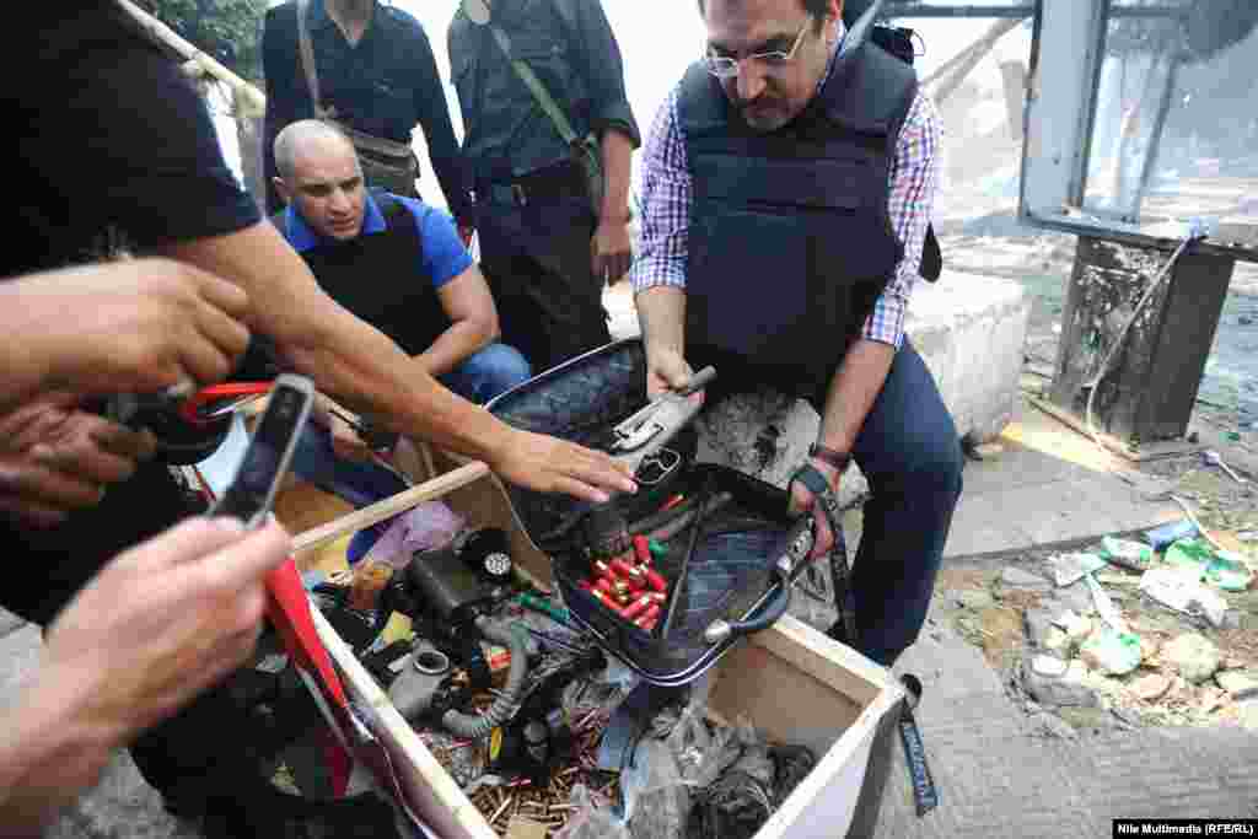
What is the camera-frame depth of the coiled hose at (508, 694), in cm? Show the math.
Edges: (515, 620), (467, 740)
Actual size across the view ≈ 29.5 cm
Size in the image = √((515 - 467)² + (740 - 620)²) = 129 px
Focal length ≈ 640 px
Distance = focal length × actual size / size in the image = 640 × 29.5 / 129 = 146.4 cm
